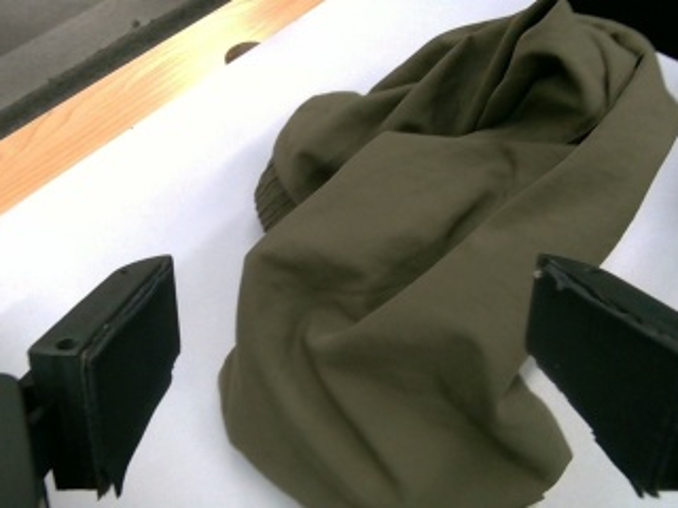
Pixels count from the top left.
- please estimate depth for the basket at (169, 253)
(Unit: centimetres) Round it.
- I can't find the basket in this picture.
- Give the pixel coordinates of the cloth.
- (445, 263)
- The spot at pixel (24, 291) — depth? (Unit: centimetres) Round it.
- Roughly 30 centimeters.
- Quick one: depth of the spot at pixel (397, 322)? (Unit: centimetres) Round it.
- Roughly 18 centimeters.
